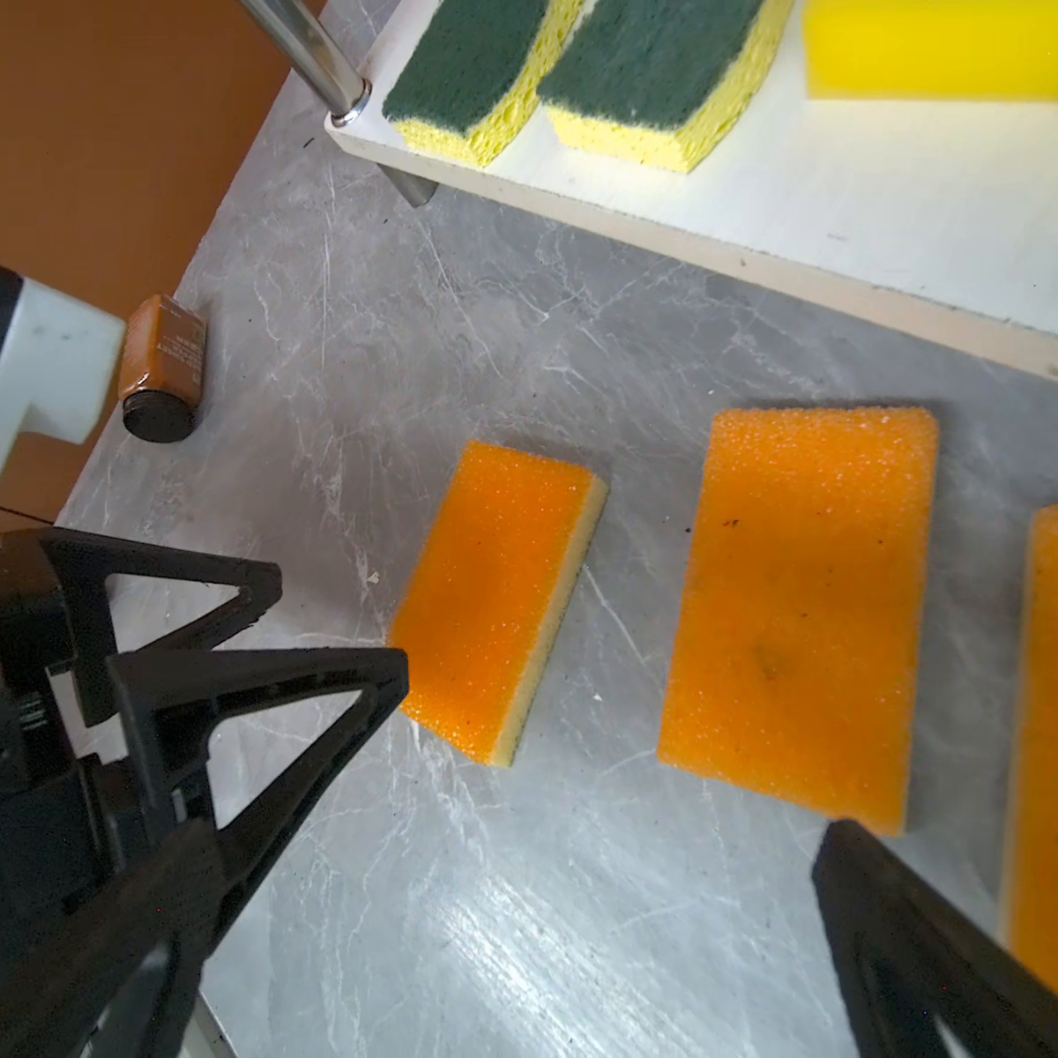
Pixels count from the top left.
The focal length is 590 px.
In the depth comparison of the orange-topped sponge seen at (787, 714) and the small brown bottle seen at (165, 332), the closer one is the orange-topped sponge.
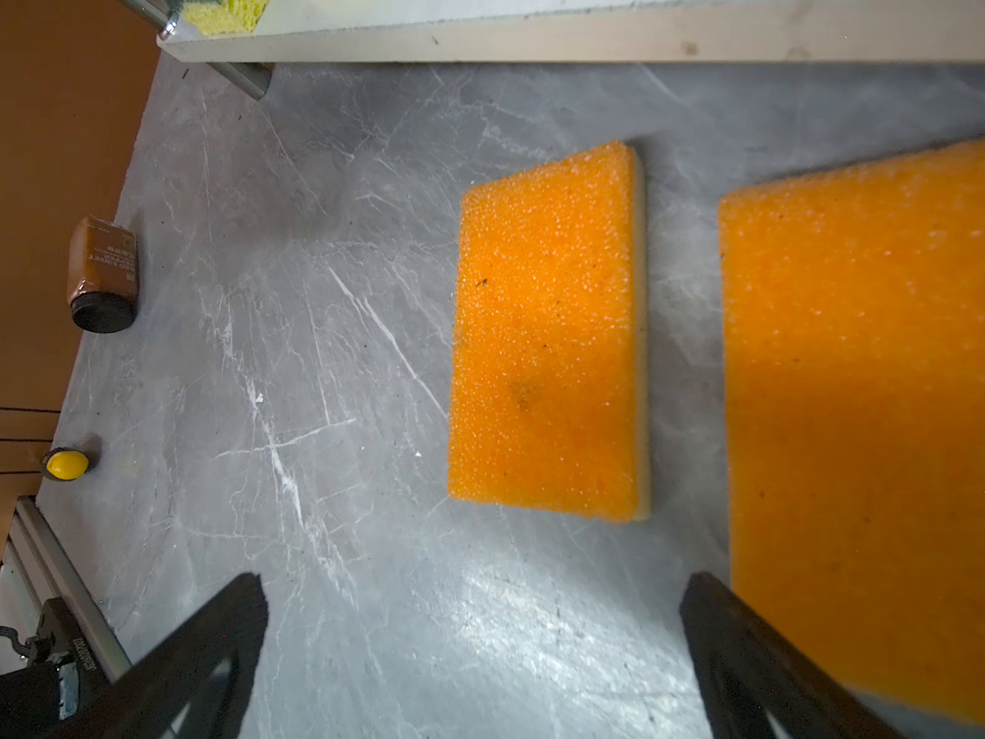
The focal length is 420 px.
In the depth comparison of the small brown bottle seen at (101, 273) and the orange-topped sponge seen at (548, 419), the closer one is the orange-topped sponge.
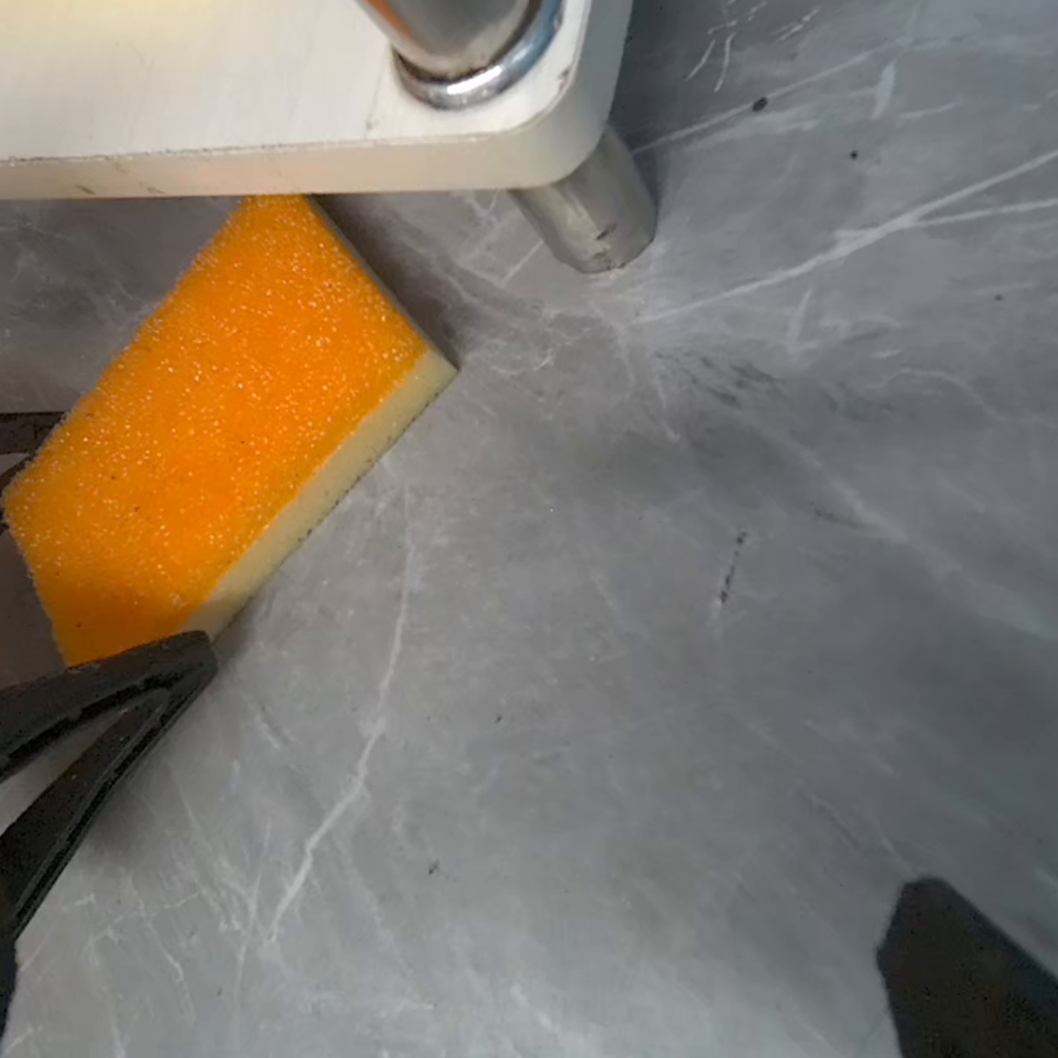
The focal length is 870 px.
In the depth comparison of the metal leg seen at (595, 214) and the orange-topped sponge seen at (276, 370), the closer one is the metal leg.
